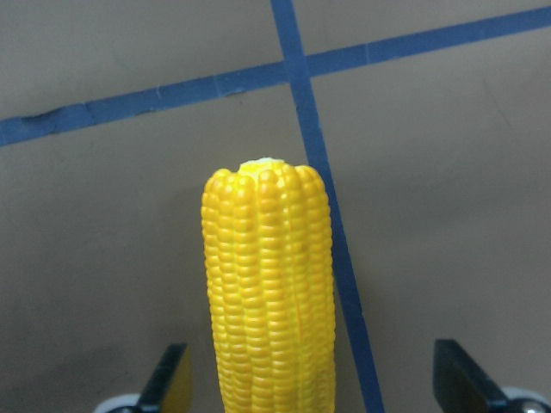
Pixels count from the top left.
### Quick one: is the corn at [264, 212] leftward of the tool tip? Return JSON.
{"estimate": true}

